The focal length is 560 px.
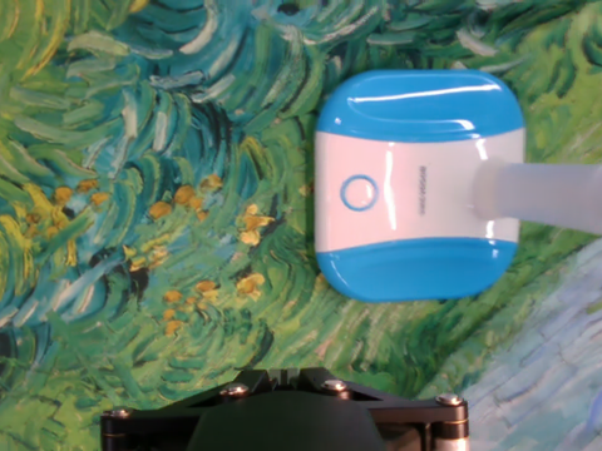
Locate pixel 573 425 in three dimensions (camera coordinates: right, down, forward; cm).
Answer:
(23.4, 17.2, 49.1)

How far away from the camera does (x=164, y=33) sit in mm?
391

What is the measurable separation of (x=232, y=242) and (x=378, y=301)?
117 millimetres

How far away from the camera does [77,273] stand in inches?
15.87

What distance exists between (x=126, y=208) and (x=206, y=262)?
2.73 inches

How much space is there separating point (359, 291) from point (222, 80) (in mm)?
181

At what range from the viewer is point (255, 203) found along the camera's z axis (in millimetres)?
418

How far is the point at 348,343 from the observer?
1.464 feet

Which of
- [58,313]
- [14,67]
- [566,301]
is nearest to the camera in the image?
[14,67]

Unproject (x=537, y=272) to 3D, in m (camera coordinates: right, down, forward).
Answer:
(0.192, 0.038, 0.465)

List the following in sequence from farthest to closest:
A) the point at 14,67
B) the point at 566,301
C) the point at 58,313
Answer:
the point at 566,301
the point at 58,313
the point at 14,67

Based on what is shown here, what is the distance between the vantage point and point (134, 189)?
1.318 feet

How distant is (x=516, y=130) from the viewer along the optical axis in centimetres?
41.7

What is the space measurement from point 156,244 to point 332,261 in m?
0.129

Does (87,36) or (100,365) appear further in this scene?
(100,365)

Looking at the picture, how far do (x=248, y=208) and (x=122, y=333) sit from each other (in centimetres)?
13.1

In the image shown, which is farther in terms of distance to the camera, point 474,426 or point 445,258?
point 474,426

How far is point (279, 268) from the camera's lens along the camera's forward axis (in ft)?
1.405

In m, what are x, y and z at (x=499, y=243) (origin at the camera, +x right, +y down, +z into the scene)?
(0.148, 0.014, 0.426)

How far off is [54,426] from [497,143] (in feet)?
1.262

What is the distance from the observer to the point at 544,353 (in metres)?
0.477

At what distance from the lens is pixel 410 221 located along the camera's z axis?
409 millimetres

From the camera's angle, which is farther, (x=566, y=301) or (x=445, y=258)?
(x=566, y=301)
